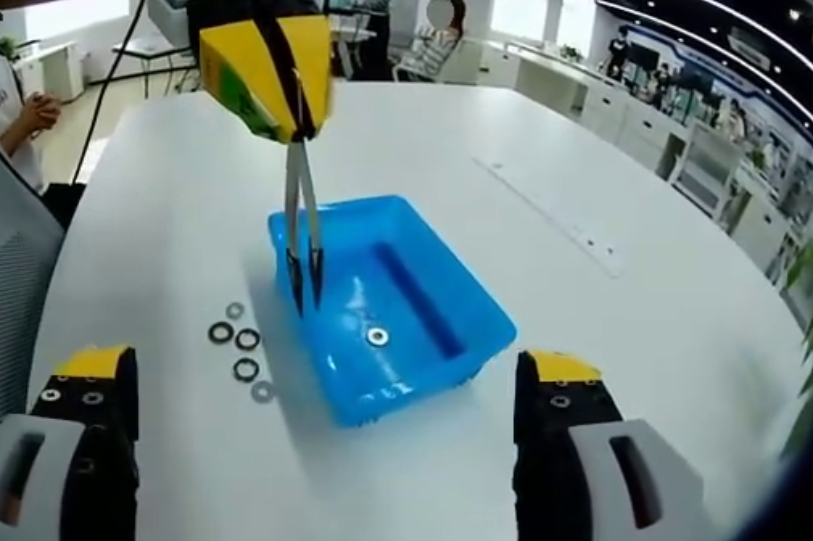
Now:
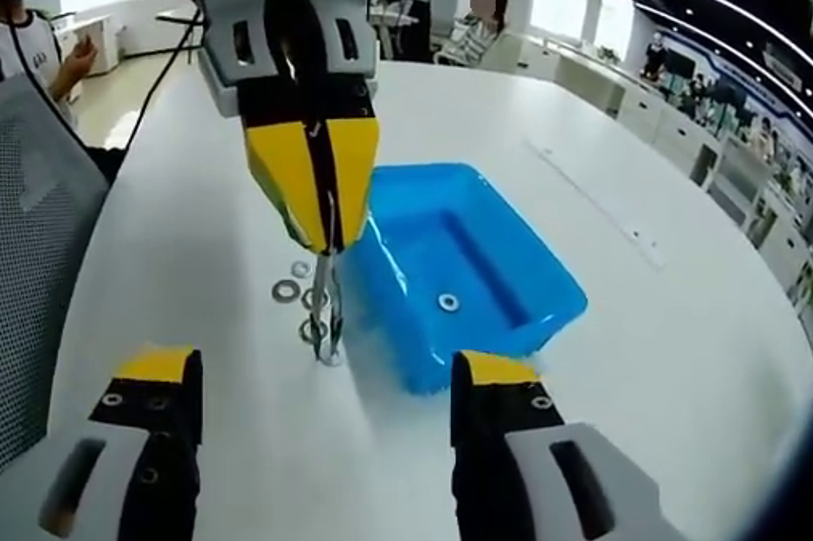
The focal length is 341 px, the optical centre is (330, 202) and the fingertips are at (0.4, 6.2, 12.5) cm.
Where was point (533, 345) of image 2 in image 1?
[467, 374]
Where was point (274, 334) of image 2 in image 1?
[209, 373]
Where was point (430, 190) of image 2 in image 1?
[364, 224]
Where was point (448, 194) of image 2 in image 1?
[381, 226]
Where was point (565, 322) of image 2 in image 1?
[499, 350]
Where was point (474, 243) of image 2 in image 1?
[407, 273]
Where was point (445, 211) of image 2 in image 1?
[378, 243]
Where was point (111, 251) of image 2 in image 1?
[66, 299]
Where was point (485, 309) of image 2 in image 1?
[417, 341]
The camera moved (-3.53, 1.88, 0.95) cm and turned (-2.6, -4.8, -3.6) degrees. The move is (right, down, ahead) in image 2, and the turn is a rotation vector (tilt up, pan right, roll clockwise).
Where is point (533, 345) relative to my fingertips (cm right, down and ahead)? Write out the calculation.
Same point in image 1: (467, 374)
Lens distortion: too large to triangulate
Depth by eye ≈ 17.4 cm
Right of the camera ≈ 12.8 cm
Down from the camera ≈ 9.0 cm
Offset = (right, down, depth) − fingertips = (12.8, 9.0, 17.4) − (0.4, 6.2, 12.5) = (12.4, 2.8, 4.9) cm
Between the fingers? no
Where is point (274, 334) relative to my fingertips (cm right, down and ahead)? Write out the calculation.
Same point in image 1: (209, 373)
Lens distortion: too large to triangulate
Depth by eye ≈ 20.0 cm
Right of the camera ≈ -3.5 cm
Down from the camera ≈ 8.2 cm
Offset = (right, down, depth) − fingertips = (-3.5, 8.2, 20.0) − (0.4, 6.2, 12.5) = (-3.9, 2.0, 7.5) cm
Between the fingers? no
